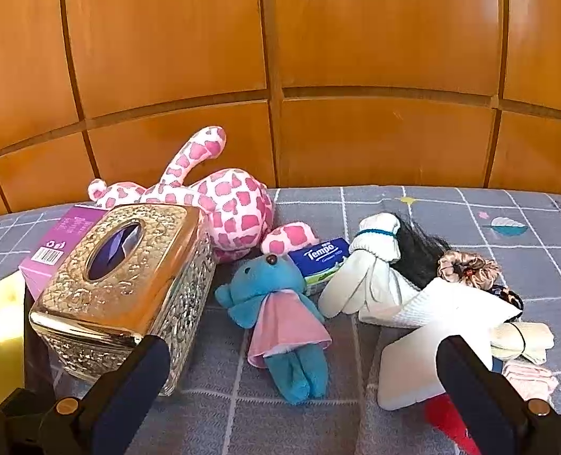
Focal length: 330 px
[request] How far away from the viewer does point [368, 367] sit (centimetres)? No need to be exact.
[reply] About 26 centimetres
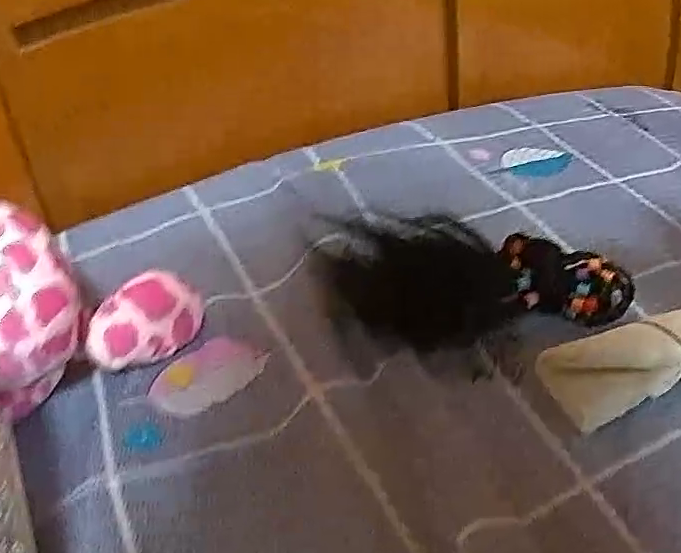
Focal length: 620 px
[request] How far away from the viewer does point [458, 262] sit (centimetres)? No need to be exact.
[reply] About 31 centimetres
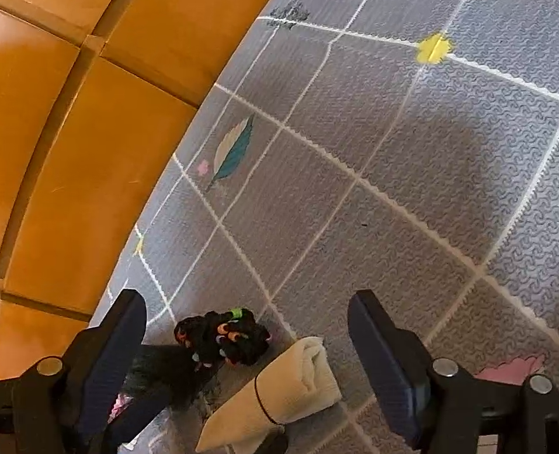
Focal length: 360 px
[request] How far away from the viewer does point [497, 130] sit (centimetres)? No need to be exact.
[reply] About 17 centimetres
